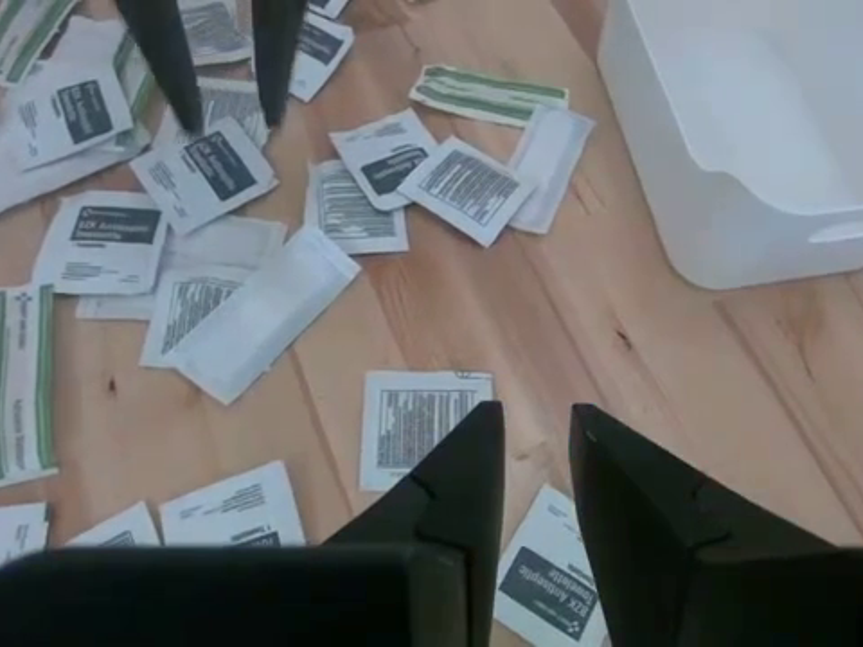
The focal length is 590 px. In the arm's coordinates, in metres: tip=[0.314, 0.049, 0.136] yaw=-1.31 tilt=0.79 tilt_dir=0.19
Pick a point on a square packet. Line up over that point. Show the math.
Square packet: at (419, 423)
Where the gripper would land: (495, 515)
Gap right in the image ≈ -0.033 m
Gap up in the image ≈ 0.037 m
Image right, in the arm's axes = (cos(yaw), sin(yaw)) = (cos(-1.31), sin(-1.31)) = (0.258, -0.966)
Image up, in the arm's axes = (-sin(yaw), cos(yaw)) = (0.966, 0.258)
Move = gap right * image right + gap up * image up = -0.033 * (0.258, -0.966) + 0.037 * (0.966, 0.258) = (0.027, 0.041) m
Goal = tip + move = (0.314, 0.049) + (0.027, 0.041) = (0.341, 0.090) m
Distance to move = sqrt(0.027^2 + 0.041^2) = 0.049 m
Lined up to begin with (within 0.02 m)? 0.049 >= 0.02, so no
